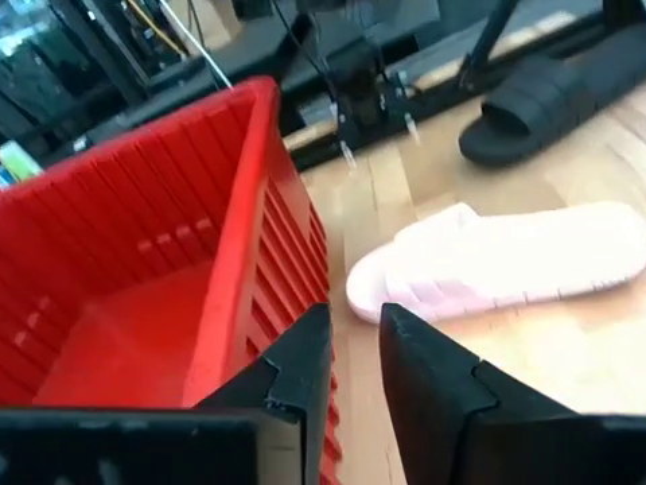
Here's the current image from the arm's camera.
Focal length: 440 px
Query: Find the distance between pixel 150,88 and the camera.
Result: The estimated depth of pixel 150,88 from the camera is 1.135 meters.
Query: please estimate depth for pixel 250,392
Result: The camera is separated from pixel 250,392 by 0.061 meters.
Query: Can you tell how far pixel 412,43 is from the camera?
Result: The distance between the lens and pixel 412,43 is 0.897 meters.
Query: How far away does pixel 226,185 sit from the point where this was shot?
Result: The camera is separated from pixel 226,185 by 0.564 meters.
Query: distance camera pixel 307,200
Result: Measured from the camera, pixel 307,200 is 0.527 meters away.
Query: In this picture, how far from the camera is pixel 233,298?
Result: From the viewpoint of this photo, pixel 233,298 is 0.215 meters away.
